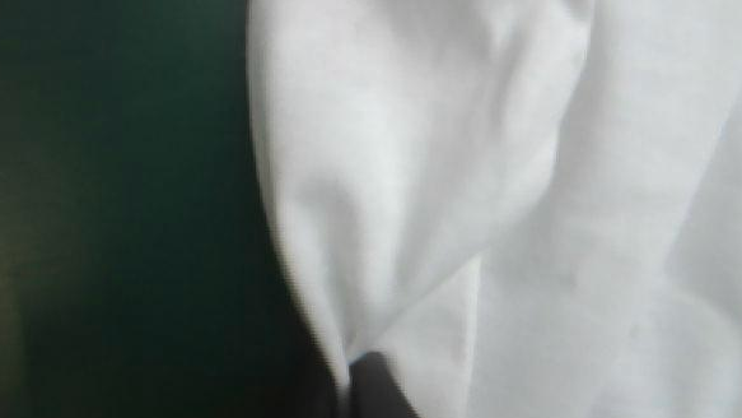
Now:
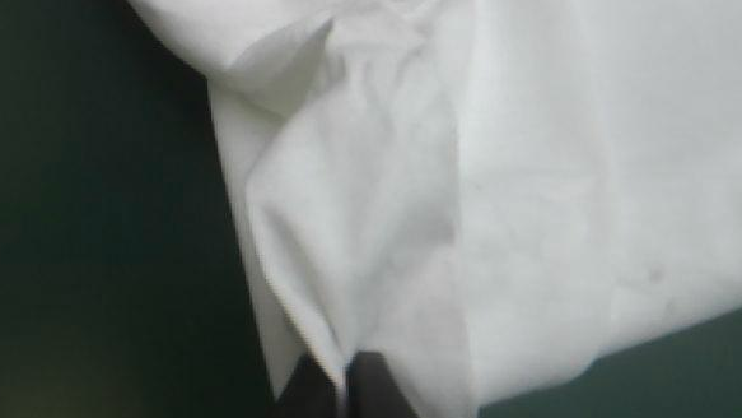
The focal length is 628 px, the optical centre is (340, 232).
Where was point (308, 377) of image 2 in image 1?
on the gripper
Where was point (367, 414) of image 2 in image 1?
on the gripper
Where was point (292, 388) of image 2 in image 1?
on the gripper
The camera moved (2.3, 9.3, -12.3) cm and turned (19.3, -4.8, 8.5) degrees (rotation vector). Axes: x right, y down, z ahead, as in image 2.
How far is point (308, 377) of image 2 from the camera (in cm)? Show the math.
In image 1: it moves with the camera, so can't triangulate
Depth by eye ≈ 10.4 cm
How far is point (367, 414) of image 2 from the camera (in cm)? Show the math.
In image 1: it moves with the camera, so can't triangulate
Depth by eye ≈ 9.2 cm
